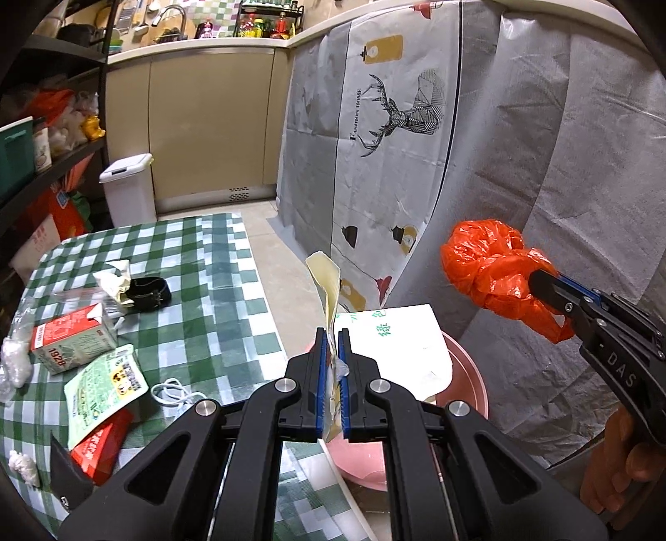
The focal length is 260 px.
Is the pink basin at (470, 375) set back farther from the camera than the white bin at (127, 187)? No.
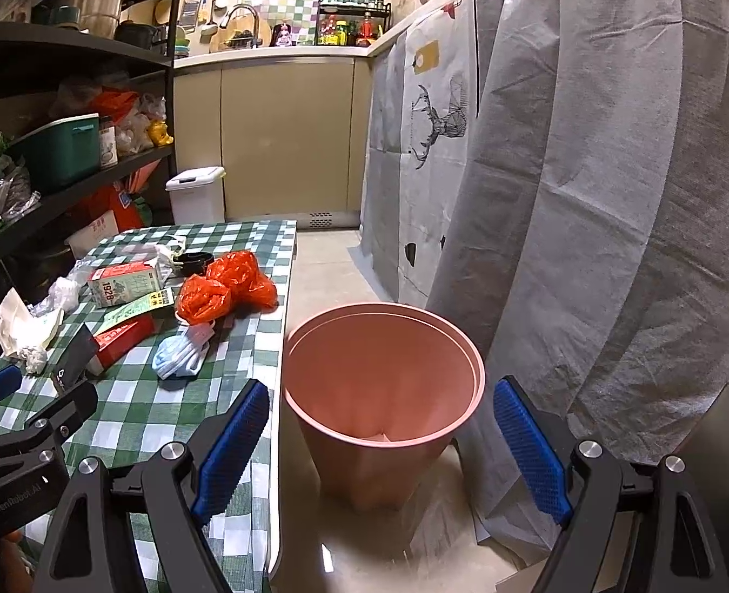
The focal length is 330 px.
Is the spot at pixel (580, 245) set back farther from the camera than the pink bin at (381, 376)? No.
